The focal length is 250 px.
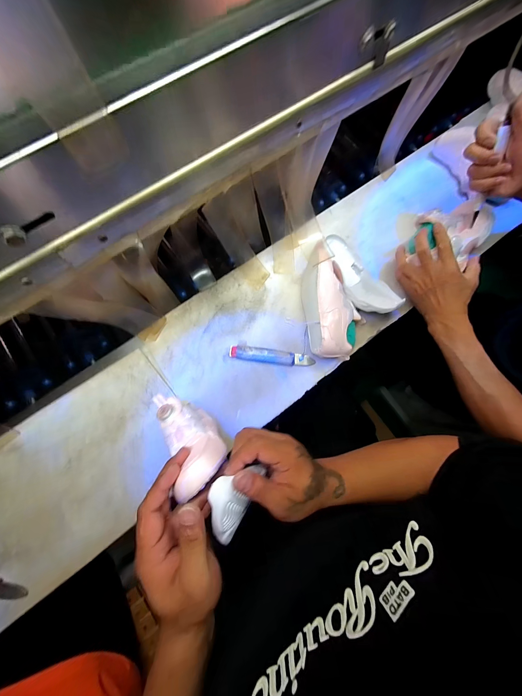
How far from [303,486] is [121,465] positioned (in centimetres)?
35.9

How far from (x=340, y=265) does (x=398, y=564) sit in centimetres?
46.2

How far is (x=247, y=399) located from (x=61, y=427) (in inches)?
13.92

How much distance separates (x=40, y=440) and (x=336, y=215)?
75.9 centimetres

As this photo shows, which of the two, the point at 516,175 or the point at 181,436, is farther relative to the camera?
the point at 516,175

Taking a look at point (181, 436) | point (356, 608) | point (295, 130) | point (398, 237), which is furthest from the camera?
point (398, 237)

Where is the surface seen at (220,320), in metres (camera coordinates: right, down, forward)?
(-0.084, -0.057, 0.512)

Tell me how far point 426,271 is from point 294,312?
252 millimetres

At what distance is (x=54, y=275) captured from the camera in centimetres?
30.0

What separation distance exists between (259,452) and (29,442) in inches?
18.48

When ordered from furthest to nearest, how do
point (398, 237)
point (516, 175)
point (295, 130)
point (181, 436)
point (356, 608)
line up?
1. point (398, 237)
2. point (516, 175)
3. point (295, 130)
4. point (181, 436)
5. point (356, 608)

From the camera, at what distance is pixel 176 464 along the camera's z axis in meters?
0.268

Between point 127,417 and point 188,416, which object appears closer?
point 188,416

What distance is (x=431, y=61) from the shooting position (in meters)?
0.412

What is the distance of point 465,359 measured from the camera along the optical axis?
0.416m

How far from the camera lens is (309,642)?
0.218m

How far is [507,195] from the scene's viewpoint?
422mm

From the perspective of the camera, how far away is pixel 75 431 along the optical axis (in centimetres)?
46.3

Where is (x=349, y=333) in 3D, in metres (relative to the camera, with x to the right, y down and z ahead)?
(0.169, -0.028, 0.467)

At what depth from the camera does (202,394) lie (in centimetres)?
47.7

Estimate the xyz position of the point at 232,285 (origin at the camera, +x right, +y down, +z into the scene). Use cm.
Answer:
(-6.2, -13.4, 52.8)

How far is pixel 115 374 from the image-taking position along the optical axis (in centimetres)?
48.6

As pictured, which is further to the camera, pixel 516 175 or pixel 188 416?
pixel 516 175
